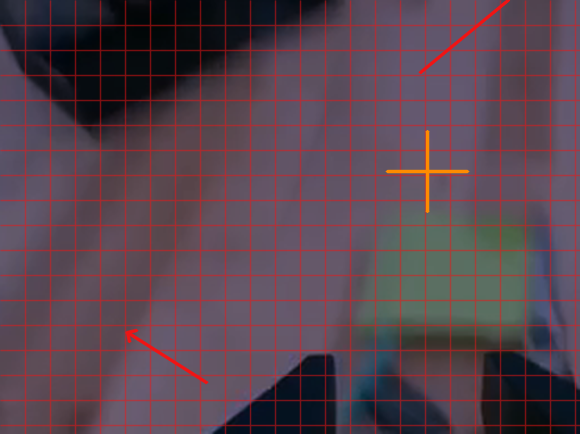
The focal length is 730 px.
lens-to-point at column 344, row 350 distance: 0.314 m
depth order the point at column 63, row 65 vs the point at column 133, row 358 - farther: the point at column 63, row 65
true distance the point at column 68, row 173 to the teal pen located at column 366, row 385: 0.226 m
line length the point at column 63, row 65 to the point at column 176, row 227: 0.164 m
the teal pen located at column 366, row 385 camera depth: 0.297 m
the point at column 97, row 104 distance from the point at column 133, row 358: 0.189 m
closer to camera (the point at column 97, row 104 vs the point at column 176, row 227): the point at column 176, row 227
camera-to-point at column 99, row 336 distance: 0.338 m
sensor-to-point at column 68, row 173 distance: 0.428 m
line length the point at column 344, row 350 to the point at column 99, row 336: 0.113 m
